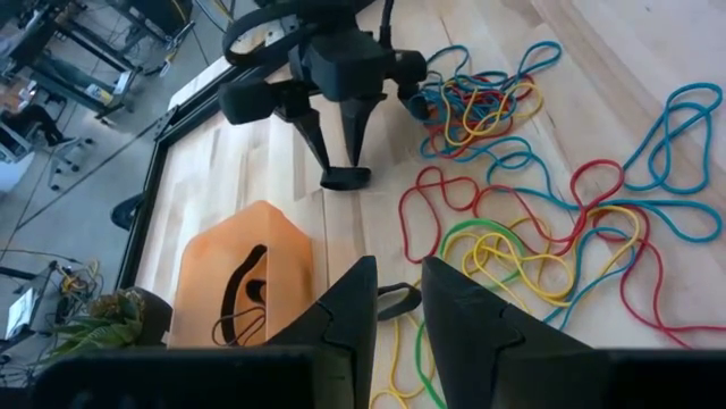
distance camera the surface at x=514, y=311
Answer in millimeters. Around 71 millimeters.
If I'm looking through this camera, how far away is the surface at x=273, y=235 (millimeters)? Around 327 millimeters.
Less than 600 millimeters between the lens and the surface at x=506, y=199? Yes.
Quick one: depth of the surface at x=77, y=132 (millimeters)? Around 3975 millimeters.
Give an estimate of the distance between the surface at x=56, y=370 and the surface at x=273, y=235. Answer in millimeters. Around 296 millimeters.
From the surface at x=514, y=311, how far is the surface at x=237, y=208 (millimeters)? Around 459 millimeters.
